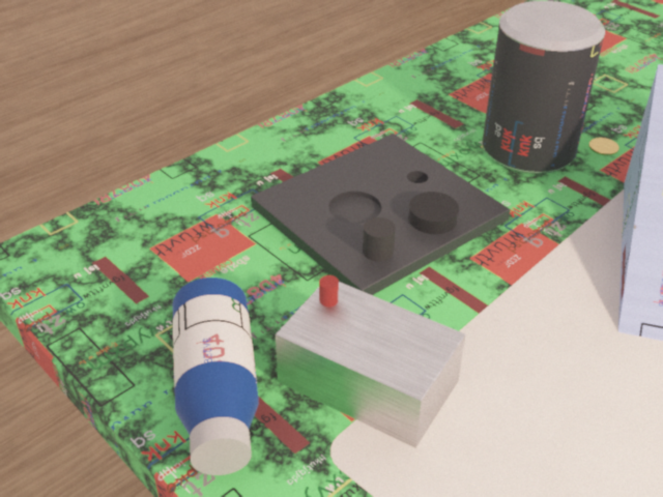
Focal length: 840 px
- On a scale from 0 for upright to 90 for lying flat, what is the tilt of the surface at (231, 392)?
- 56 degrees
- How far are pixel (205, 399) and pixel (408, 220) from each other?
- 8.6 inches
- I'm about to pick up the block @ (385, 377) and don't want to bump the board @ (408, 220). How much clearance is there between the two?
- 1.1 inches
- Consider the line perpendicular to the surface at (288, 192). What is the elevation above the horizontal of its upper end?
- 90 degrees
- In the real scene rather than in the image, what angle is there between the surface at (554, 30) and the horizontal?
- 0 degrees
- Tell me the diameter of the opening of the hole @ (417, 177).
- 0.6 inches
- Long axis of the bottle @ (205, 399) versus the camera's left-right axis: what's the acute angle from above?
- 81 degrees
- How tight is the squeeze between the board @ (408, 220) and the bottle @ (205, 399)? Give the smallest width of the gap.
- 2.8 inches
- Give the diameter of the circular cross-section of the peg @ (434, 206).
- 1.3 inches
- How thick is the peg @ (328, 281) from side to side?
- 0.4 inches
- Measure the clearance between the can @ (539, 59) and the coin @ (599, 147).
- 0.5 inches
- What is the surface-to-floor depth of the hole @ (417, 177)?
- 0.3 inches
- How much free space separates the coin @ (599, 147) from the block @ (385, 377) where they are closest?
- 10.7 inches
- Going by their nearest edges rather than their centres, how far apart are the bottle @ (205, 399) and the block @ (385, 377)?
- 0.5 inches
